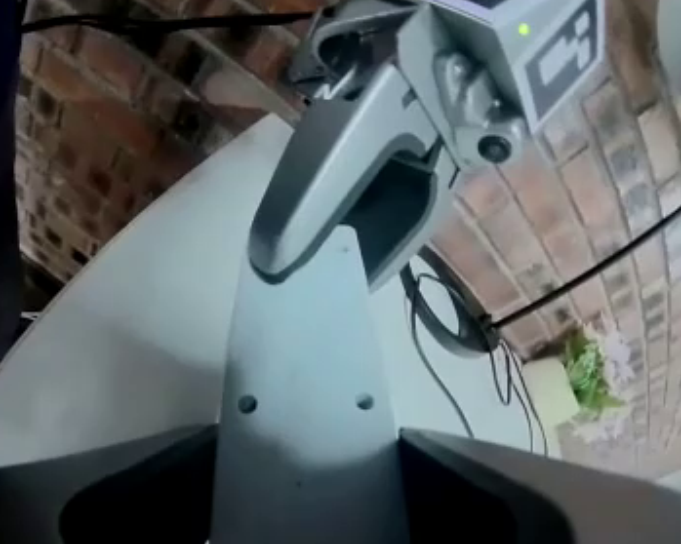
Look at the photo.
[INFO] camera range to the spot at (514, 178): 325 mm
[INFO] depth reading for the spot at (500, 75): 101 mm
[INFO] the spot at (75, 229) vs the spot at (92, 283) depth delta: 347 mm
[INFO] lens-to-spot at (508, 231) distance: 373 mm
